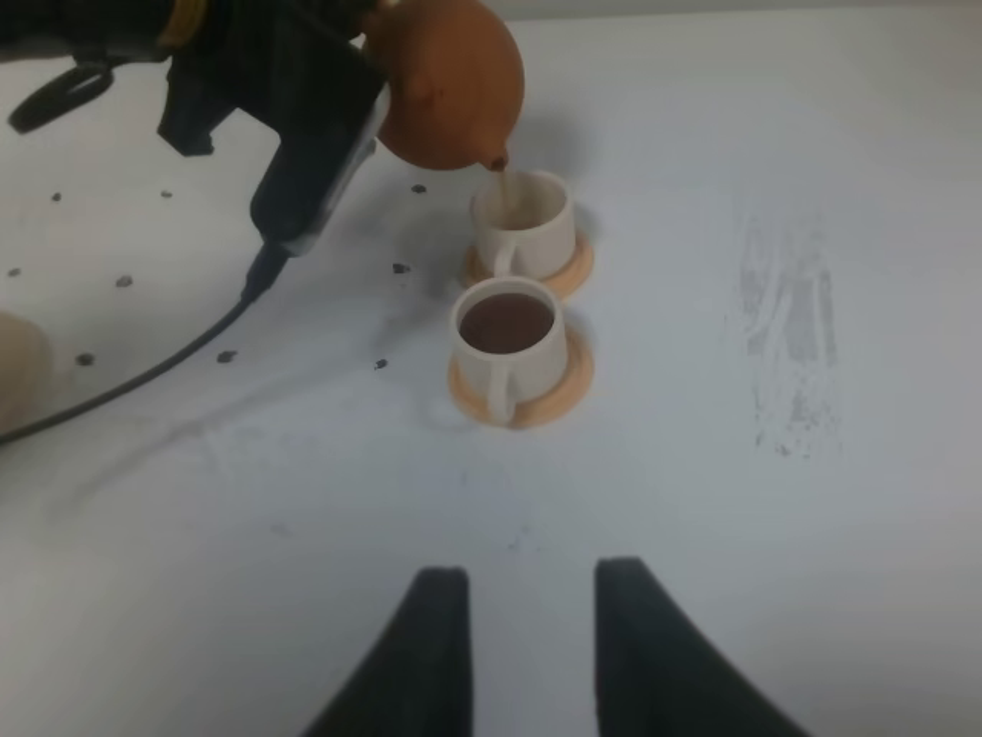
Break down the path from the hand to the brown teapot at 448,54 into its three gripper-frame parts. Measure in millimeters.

left: 19 millimeters; up: 51 millimeters; forward: 288 millimeters

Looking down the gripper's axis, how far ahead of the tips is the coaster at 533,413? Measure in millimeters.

around 303 millimeters

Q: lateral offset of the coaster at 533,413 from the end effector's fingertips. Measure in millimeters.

right: 18 millimeters

